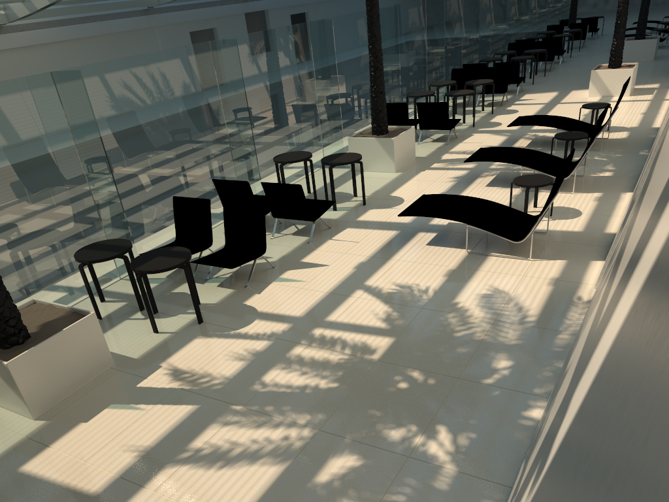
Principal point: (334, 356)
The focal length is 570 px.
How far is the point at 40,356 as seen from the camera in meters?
5.30

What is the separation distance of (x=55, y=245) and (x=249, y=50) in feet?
15.7

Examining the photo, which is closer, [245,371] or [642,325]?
[642,325]

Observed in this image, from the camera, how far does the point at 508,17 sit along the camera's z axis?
2057 centimetres

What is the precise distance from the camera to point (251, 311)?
679 cm

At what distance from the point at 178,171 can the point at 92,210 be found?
5.43 feet

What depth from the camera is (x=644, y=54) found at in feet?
62.2

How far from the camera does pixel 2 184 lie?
6374 millimetres

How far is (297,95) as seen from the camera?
35.2 ft

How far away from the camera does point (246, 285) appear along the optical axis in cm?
739

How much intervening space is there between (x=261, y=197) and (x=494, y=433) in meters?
6.38

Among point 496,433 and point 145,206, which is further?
point 145,206

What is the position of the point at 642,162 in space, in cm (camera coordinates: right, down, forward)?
(541, -341, 1000)

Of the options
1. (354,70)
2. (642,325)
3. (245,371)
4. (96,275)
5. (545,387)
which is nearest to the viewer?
(642,325)

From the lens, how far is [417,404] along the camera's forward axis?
4.97 m

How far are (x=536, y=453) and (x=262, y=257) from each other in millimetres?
5902

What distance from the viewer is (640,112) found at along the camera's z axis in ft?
43.1

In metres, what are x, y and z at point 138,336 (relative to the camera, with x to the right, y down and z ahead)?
(-2.25, -0.23, 6.55)

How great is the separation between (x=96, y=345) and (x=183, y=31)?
2172cm

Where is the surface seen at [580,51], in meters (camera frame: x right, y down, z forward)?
(9.83, -12.21, 22.75)

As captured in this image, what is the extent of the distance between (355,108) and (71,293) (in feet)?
26.2

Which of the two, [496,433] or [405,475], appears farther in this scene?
[496,433]

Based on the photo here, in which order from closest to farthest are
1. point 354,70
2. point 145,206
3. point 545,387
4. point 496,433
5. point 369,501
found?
point 369,501 < point 496,433 < point 545,387 < point 145,206 < point 354,70
